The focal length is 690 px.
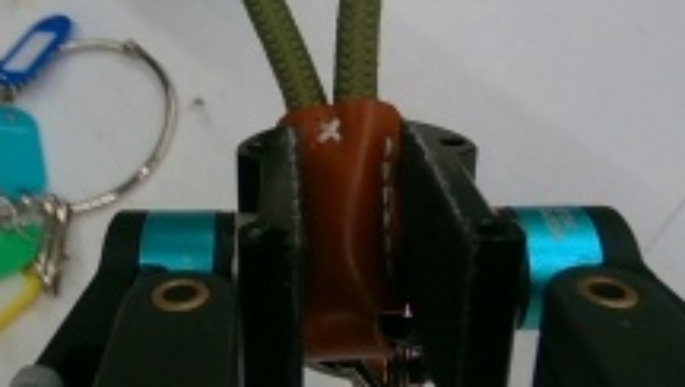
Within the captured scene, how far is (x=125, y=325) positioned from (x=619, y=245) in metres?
0.06

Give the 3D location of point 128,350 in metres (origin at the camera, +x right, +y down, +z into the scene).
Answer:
(-0.019, 0.014, 0.060)

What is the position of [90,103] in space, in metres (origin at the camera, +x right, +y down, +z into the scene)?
(-0.110, -0.039, 0.289)

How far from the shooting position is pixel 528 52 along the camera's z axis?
27.0cm

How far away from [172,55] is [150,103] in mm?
25

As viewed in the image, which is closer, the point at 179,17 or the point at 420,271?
the point at 420,271

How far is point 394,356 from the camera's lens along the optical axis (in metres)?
0.10

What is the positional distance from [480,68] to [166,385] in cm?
23.3

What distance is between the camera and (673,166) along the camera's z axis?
0.799ft

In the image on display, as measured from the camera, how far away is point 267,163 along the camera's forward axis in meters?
0.10

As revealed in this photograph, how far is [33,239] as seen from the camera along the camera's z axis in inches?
9.96

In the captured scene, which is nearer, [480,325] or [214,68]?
[480,325]

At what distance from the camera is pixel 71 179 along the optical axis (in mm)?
273

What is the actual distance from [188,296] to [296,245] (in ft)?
0.04

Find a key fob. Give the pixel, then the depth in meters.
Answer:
(340, 239), 0.101 meters

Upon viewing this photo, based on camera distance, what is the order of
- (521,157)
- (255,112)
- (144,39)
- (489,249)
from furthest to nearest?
(144,39), (255,112), (521,157), (489,249)

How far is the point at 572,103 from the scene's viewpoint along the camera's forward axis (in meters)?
0.26

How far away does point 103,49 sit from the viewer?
0.988 feet
